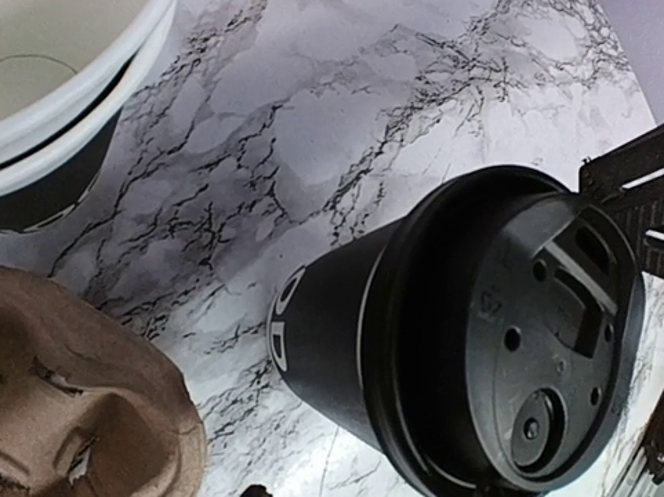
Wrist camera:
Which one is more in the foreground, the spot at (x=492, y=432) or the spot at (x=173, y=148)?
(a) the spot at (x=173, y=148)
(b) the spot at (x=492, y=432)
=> b
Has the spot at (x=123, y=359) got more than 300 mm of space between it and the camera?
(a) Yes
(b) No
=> b
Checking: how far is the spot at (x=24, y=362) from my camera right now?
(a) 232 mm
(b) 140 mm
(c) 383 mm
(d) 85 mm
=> b
